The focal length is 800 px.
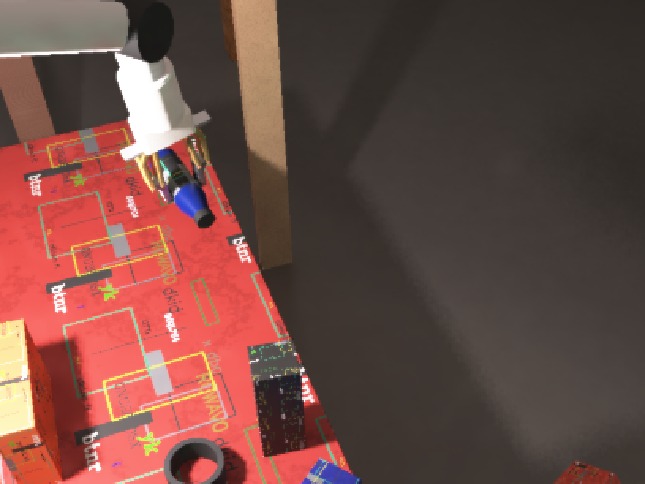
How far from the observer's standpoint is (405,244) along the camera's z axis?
101.70 inches

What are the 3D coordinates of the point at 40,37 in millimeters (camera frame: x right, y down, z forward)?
(-285, -206, 835)

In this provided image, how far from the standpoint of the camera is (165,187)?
119.0cm

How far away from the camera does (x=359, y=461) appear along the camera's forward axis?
200.7 centimetres

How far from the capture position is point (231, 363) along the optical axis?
4.789ft

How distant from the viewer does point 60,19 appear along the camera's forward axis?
856 millimetres

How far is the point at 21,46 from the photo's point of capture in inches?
32.34

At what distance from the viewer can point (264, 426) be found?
1251mm

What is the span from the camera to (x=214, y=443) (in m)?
1.280

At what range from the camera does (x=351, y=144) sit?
2972mm
